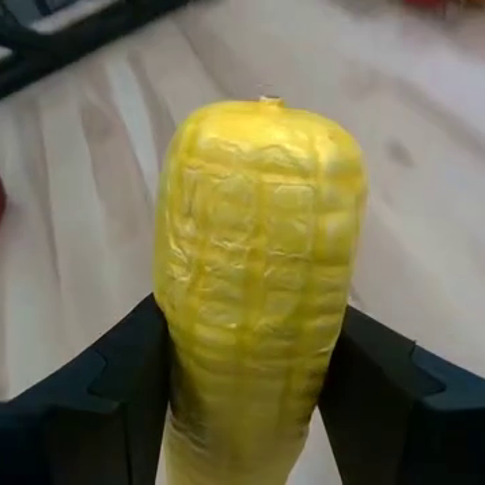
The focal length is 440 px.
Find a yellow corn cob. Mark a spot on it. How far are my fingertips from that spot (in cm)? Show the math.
Where the fingertips would meet: pixel (249, 314), depth: about 10.9 cm
Yellow corn cob: pixel (259, 256), depth: about 7.1 cm
Ahead = object depth - fingertip depth = 7.1 - 10.9 = -3.8 cm
Right of the fingertips: about -0.2 cm
Down from the fingertips: about -1.6 cm
Total distance = sqrt(ahead^2 + right^2 + down^2) = sqrt((-3.8)^2 + (-0.2)^2 + (-1.6)^2) = 4.1 cm
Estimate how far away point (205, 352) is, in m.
0.079
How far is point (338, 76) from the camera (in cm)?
36.7
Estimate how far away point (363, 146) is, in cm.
31.3
